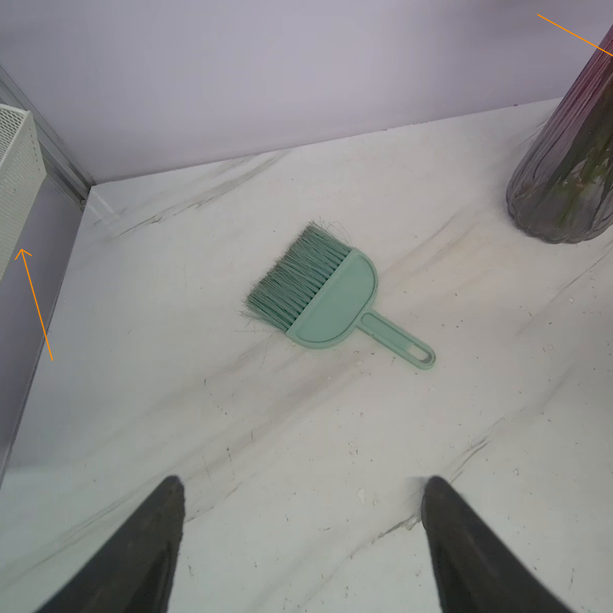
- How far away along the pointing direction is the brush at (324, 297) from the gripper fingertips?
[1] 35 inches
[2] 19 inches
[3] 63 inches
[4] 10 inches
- 4
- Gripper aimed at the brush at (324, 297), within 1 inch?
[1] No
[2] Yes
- 1
